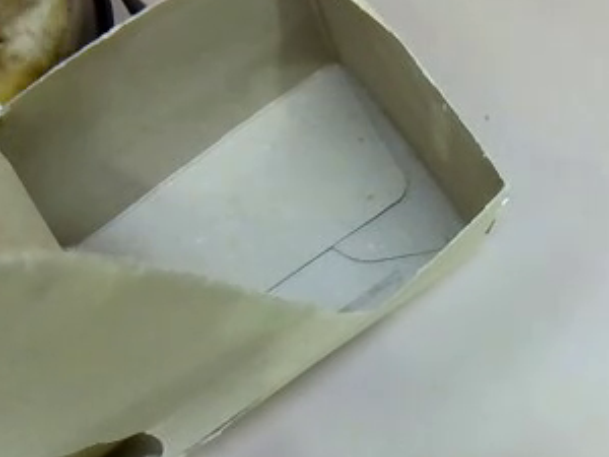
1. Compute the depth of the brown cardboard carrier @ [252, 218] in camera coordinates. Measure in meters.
0.253 meters.
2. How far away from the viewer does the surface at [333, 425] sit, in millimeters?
The camera is 234 millimeters from the surface at [333, 425].
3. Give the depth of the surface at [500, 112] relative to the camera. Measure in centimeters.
It's about 24.4 centimeters away.
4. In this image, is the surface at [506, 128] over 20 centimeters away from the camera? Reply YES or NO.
YES.
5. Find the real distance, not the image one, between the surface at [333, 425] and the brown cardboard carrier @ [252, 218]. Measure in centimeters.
Roughly 7.5 centimeters.
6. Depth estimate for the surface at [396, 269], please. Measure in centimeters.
The surface at [396, 269] sits about 24.0 centimeters away.
